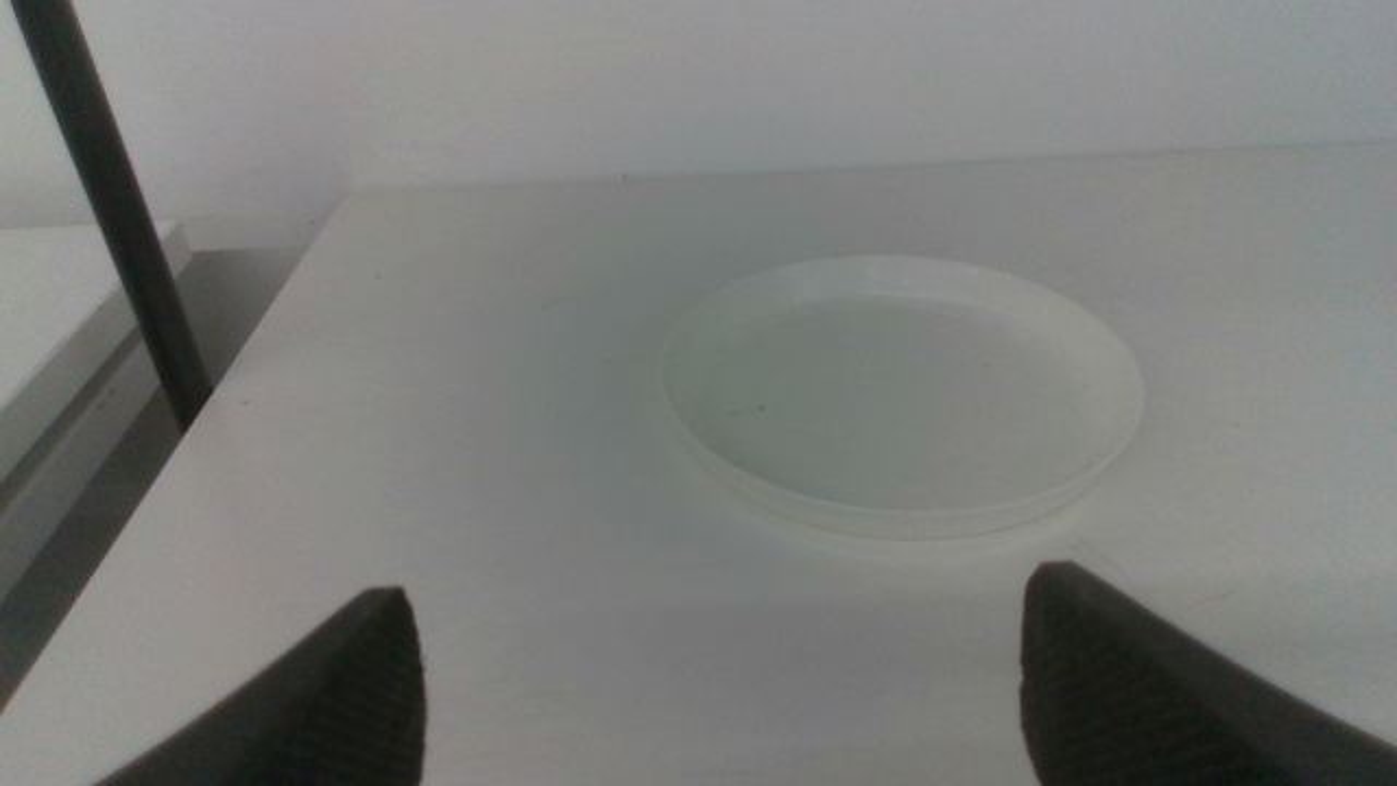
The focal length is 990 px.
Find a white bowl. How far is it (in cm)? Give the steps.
Pixel: (900, 394)
Endpoints: (666, 397), (1144, 397)
Apparent size = 1144 − 666 = 478 px
True size ≈ 18.4 cm
Distance = focal length × true size / apparent size = 990 × 18.4 / 478 = 38.1 cm
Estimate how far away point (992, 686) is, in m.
0.28
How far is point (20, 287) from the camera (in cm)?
51.0
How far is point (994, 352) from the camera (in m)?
0.43
